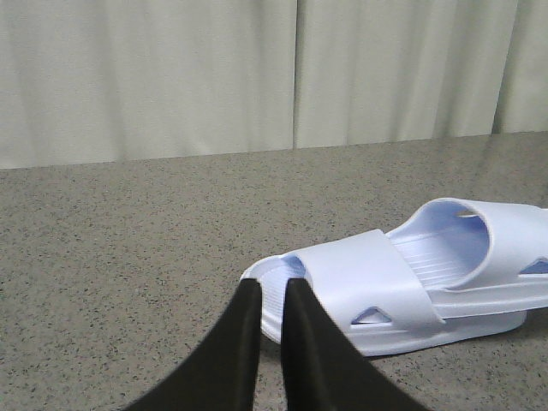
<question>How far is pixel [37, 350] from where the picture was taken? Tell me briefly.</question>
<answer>In this image, the depth of pixel [37, 350] is roughly 11.8in.</answer>
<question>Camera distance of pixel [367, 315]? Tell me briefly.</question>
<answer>From where the picture was taken, pixel [367, 315] is about 11.6in away.</answer>
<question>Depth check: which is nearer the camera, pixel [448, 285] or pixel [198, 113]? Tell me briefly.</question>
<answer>Pixel [448, 285] and pixel [198, 113] differ in depth, and the closer of them is pixel [448, 285].</answer>
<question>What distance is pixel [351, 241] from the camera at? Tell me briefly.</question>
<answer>The distance between the lens and pixel [351, 241] is 13.8in.</answer>
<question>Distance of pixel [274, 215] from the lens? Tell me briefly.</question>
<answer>In camera coordinates, pixel [274, 215] has a depth of 19.0in.</answer>
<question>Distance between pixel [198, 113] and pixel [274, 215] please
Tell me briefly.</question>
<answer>Straight-line distance, pixel [198, 113] to pixel [274, 215]: 8.2in.</answer>
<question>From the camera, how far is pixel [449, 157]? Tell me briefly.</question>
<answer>From the viewpoint of this photo, pixel [449, 157] is 26.4in away.</answer>
